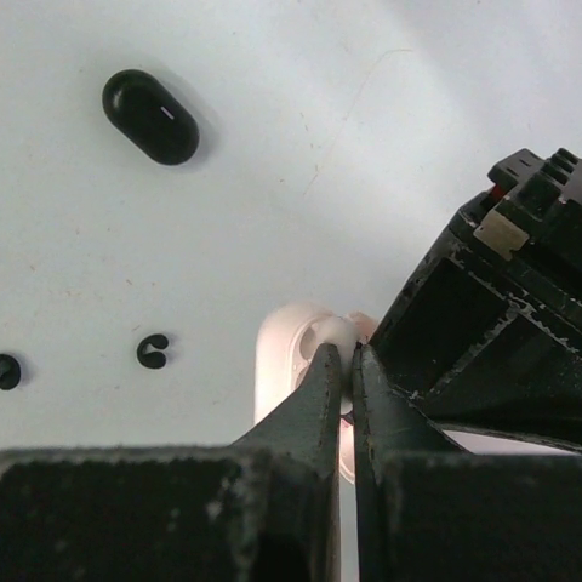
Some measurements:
From this photo, how wide is the black charging case at <149, 115>? Answer: It's about 3.8 centimeters across.
Where along the depth axis is the white case at <283, 352>, counting from the camera? Answer: 15.4 centimeters or so.
If you stretched a string from the black charging case at <149, 115> straight to the white earbud at <337, 329>, how long would it be? Answer: It comes to 24.4 centimeters.
From where this photo was taken, how far away is the white earbud? Answer: I'd say 14.9 centimeters.
